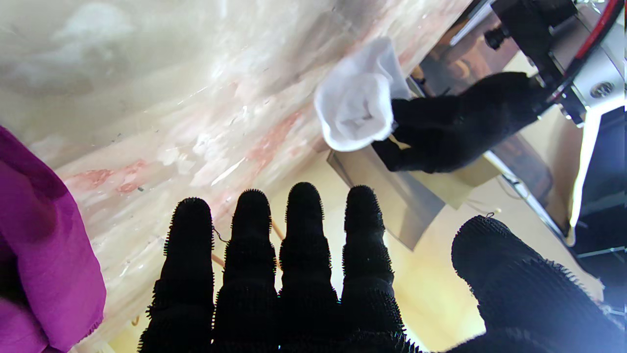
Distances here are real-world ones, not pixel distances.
> What is the Euclidean distance between point x=427, y=327 and point x=386, y=64? Tell me briefly.
Approximately 745 mm.
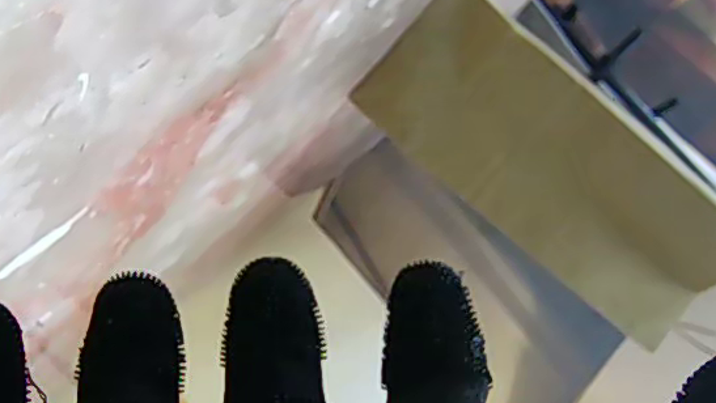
> What is the Euclidean distance between point x=687, y=284 and point x=76, y=308? Tell me briefly.
Approximately 388 mm.
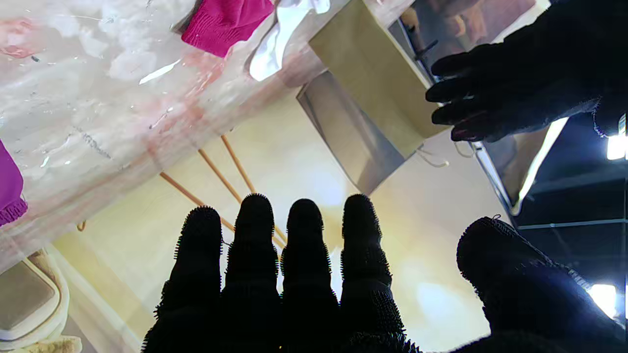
> What is the Euclidean distance between point x=338, y=215 and point x=74, y=147? Tell me briefly.
Approximately 617 mm.
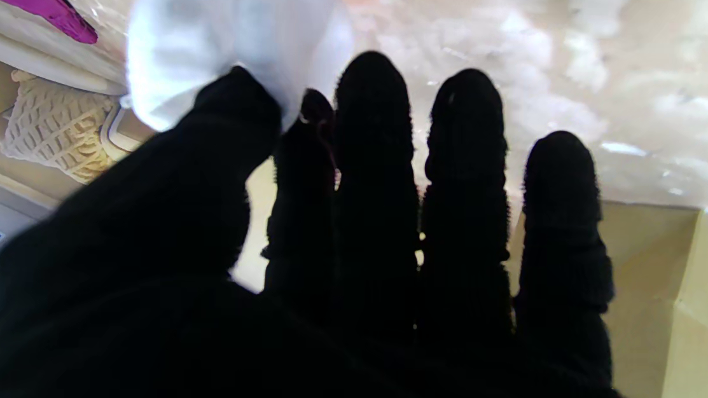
> What is the Euclidean distance between point x=533, y=79 and point x=476, y=80? Tell me briefly.
Approximately 54 mm.
